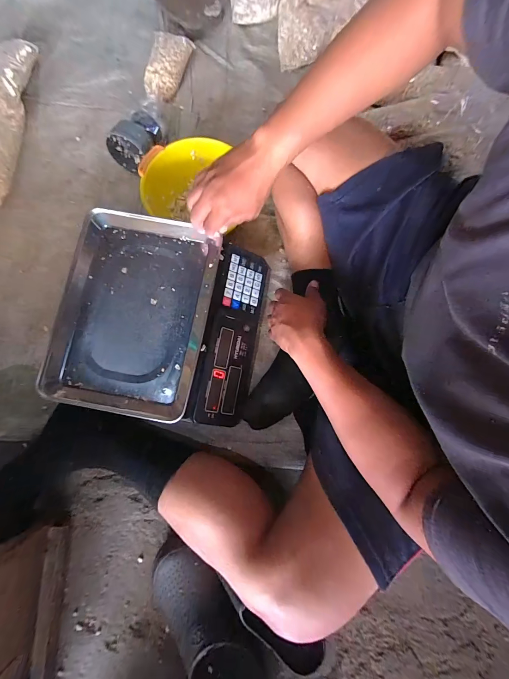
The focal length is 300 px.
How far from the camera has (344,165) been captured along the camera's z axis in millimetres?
489

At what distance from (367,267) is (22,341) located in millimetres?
679

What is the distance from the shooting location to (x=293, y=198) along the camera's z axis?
529 millimetres

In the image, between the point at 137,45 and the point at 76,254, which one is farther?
the point at 137,45

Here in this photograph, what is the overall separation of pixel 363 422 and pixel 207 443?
0.30 meters

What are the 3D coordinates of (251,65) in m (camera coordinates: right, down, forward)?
(-0.009, -0.682, 0.738)

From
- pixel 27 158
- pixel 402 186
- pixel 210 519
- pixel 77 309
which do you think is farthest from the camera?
pixel 27 158

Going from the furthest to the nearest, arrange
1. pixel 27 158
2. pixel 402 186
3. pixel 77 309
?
pixel 27 158
pixel 77 309
pixel 402 186

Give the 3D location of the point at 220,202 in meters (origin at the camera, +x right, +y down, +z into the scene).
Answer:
(-0.049, -0.194, 0.419)

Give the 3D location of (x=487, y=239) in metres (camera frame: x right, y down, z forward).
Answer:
(0.194, -0.083, 0.246)

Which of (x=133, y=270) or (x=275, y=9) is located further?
(x=275, y=9)

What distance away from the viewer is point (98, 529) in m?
0.53

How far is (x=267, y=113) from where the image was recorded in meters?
0.70

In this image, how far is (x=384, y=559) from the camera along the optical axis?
1.286 feet

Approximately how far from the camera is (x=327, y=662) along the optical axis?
510 millimetres

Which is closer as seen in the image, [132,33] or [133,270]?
[133,270]

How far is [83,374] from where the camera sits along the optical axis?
48.6 centimetres

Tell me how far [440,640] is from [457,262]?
0.67m

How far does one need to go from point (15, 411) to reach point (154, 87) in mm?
754

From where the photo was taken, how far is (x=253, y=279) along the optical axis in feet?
1.88

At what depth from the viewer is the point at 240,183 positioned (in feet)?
1.33

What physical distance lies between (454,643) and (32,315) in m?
1.00

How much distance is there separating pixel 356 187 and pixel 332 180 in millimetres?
49
